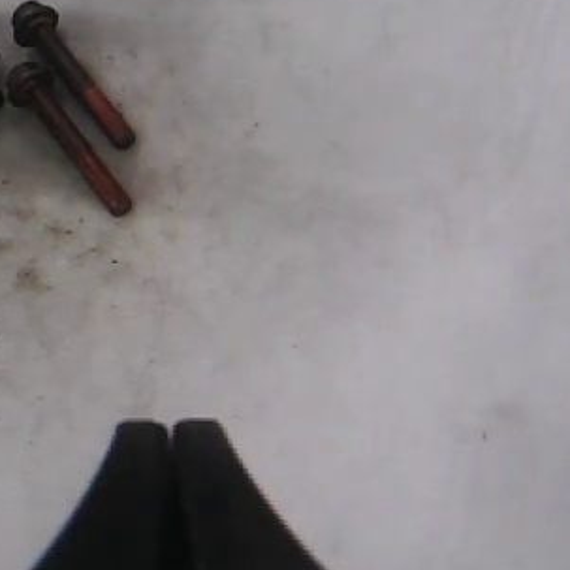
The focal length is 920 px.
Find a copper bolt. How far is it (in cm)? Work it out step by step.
Position in the image: (31, 83)
Edge pixels: (15, 69), (129, 196)
Apparent size = √((129 - 15)² + (196 - 69)²) = 171 px
True size ≈ 6.9 cm
Depth = focal length × true size / apparent size = 920 × 6.9 / 171 = 37.1 cm
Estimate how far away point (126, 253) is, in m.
0.349
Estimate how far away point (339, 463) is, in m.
0.306
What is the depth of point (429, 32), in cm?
33.4
